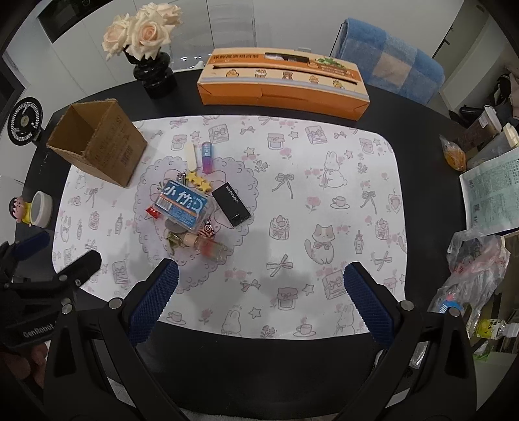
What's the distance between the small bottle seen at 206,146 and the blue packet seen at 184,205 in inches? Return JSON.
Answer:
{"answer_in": 4.6}
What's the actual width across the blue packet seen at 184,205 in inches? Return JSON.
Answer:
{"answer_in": 2.2}
